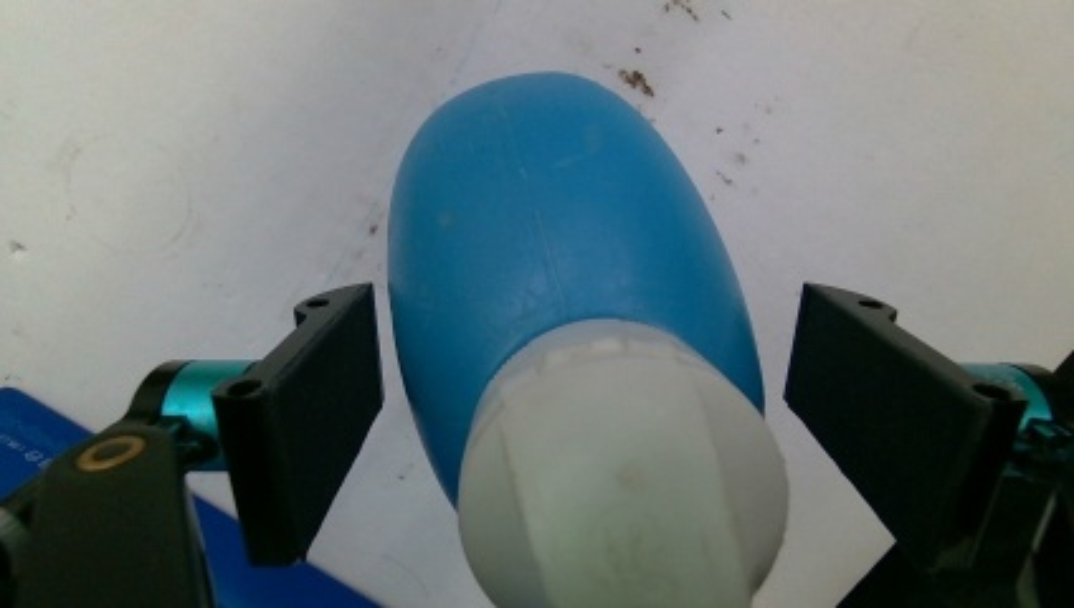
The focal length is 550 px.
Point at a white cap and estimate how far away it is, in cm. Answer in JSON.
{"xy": [624, 482], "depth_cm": 4.6}
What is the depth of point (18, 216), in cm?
22.7
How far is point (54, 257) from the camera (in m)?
0.231
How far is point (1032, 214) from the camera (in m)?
0.238
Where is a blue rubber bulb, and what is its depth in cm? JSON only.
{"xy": [553, 234], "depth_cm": 5.6}
